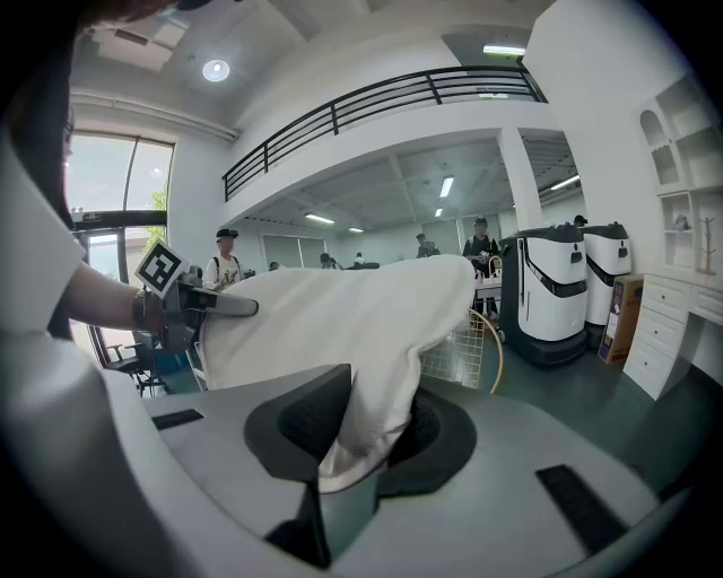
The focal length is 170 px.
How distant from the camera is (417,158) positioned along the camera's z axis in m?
2.442

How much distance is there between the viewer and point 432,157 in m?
2.396

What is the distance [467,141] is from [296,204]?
3.728 meters

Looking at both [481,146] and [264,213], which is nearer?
[481,146]

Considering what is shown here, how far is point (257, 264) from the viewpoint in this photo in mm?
4273

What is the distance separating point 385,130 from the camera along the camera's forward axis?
1.669m

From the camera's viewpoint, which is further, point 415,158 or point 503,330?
point 415,158

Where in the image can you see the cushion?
(351,340)

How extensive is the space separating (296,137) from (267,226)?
2900mm

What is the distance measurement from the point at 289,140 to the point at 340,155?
1362mm

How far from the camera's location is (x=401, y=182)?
116.90 inches

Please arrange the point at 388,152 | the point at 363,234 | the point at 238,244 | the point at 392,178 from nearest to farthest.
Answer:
the point at 388,152
the point at 392,178
the point at 238,244
the point at 363,234

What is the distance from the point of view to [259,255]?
4.327m

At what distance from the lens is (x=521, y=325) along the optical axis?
1.116 m

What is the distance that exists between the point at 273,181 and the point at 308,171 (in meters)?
0.755

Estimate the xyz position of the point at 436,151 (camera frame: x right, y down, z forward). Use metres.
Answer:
(1.170, -2.144, 2.224)

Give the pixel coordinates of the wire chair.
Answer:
(469, 351)

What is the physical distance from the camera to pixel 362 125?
174.1 centimetres

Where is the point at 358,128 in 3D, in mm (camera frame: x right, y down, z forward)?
(-68, -2040, 1763)
